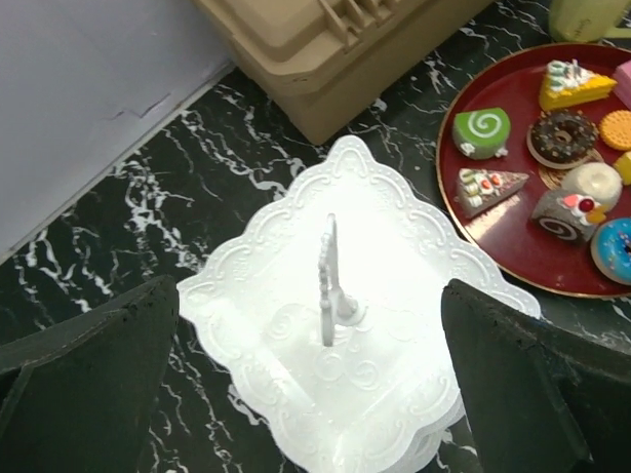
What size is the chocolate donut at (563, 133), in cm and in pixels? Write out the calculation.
Real span ~ 6.6 cm
Opposite edges: (546, 166), (576, 112)
Span in pixels = sqrt((576 - 546)**2 + (166 - 112)**2) = 62 px
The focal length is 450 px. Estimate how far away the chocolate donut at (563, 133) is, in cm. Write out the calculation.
Depth = focal length * real span / span in pixels = 450 * 6.6 / 62 = 47.9 cm
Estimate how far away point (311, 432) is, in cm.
22.4
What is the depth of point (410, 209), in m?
0.25
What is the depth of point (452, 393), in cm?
21.7
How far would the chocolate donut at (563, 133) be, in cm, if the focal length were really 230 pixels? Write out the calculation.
Depth = focal length * real span / span in pixels = 230 * 6.6 / 62 = 24.5 cm
